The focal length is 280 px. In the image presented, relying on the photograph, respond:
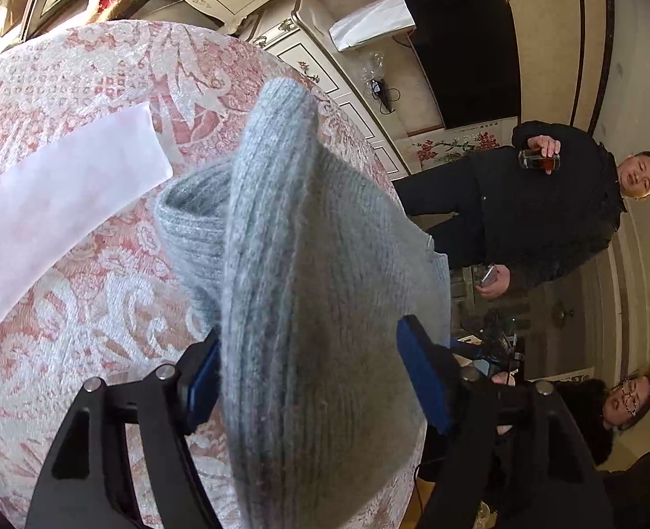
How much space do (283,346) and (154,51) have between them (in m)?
0.15

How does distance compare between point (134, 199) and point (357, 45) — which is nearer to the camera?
point (134, 199)

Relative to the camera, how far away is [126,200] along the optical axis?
0.281 feet

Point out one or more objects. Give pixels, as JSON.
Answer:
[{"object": "grey knit sweater", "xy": [299, 238]}, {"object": "white paper sheet", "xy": [48, 193]}]

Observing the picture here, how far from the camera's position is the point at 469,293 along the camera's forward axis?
13.067 ft

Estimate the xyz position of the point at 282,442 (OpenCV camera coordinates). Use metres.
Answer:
(-0.014, 0.063, 0.082)

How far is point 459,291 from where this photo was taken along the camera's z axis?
4100 millimetres

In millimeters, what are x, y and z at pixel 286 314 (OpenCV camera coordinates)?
(-12, 16, 88)

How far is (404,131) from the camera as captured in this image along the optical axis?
6.581ft

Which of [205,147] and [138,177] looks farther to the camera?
[205,147]

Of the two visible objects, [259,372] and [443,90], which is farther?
[443,90]

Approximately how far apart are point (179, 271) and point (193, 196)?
32 millimetres

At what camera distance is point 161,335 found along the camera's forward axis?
96 mm

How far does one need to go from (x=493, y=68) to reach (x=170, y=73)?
2081 millimetres

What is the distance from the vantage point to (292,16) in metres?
0.74

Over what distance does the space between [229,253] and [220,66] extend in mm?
127

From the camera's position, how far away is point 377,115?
4.524ft

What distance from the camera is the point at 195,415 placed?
0.213 ft
